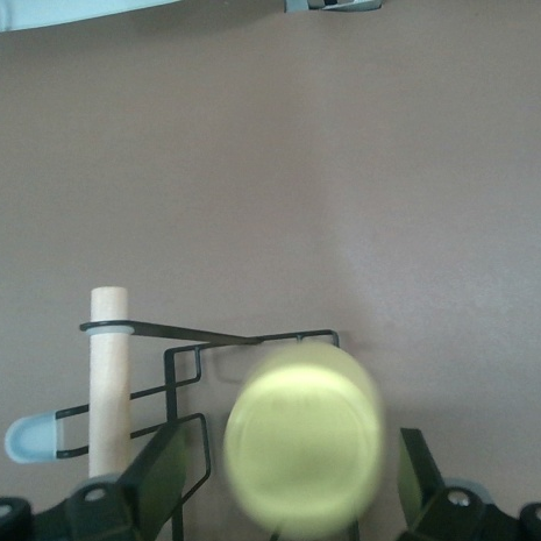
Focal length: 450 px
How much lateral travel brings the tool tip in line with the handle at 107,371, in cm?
left by 6.7

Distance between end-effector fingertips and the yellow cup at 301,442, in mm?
5

